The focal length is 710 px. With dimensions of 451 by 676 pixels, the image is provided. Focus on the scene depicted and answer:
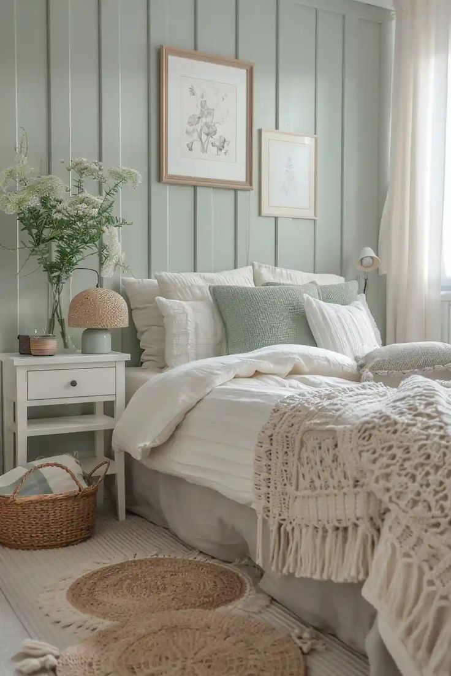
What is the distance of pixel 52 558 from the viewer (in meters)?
2.40

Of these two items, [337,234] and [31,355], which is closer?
[31,355]

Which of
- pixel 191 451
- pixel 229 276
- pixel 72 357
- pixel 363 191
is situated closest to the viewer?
pixel 191 451

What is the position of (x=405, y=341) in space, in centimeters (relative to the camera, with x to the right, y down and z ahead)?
(98, 2, 385)

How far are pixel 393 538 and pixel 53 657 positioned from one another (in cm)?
85

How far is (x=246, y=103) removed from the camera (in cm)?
363

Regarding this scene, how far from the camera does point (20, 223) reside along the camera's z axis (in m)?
3.07

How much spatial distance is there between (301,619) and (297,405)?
578 mm

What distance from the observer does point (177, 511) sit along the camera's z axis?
2.53m

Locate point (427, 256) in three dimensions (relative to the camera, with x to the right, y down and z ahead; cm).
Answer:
(109, -44, 381)

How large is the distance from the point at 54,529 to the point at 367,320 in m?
1.64

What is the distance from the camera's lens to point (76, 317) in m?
2.87

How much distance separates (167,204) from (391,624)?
2.42 metres

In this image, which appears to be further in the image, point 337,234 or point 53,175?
point 337,234

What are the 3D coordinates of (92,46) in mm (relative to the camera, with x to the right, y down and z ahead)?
(-605, -1330, 3229)

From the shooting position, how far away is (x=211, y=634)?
1.79 meters

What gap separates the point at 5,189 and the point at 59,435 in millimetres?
1086

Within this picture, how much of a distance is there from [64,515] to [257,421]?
35.5 inches

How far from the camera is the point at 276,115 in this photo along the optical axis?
12.3ft

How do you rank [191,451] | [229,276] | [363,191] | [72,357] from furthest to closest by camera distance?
[363,191], [229,276], [72,357], [191,451]

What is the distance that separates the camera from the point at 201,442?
2.29m

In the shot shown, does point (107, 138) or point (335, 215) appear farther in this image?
point (335, 215)

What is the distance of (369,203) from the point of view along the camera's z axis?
13.4ft
